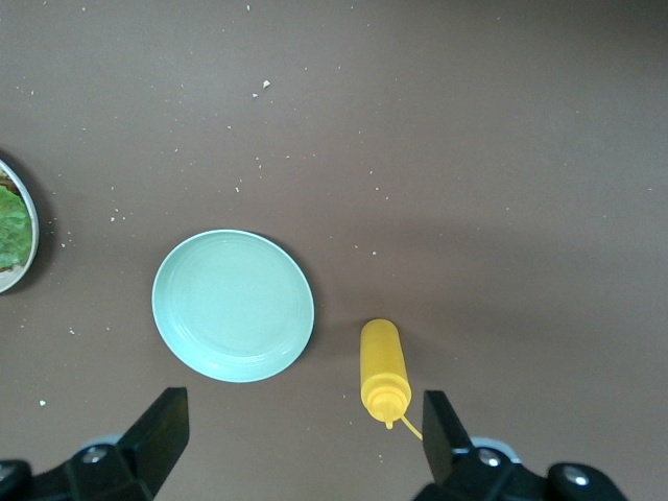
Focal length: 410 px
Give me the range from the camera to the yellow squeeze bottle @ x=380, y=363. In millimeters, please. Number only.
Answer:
390
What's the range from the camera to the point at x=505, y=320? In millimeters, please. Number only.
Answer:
498
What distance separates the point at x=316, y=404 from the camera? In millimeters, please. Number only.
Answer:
547
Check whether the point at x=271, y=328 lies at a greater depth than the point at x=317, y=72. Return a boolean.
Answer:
true
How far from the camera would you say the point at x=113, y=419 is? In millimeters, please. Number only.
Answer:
571
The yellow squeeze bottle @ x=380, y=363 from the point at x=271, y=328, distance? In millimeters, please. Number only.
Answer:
176
